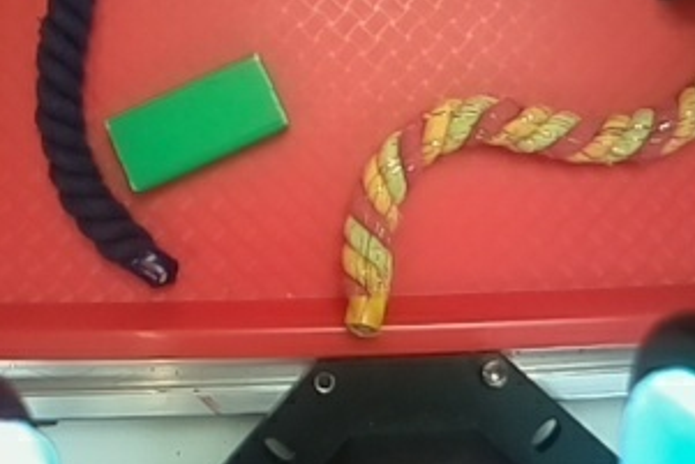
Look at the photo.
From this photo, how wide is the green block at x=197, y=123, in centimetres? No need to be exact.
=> 3 centimetres, roughly.
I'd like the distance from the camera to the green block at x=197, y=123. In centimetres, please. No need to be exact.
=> I'd estimate 27 centimetres.
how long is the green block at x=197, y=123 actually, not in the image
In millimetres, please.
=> It comes to about 61 millimetres.
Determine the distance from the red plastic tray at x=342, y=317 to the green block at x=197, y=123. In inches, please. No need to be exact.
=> ~3 inches
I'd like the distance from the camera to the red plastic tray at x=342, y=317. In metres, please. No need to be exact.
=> 0.26 metres or so.
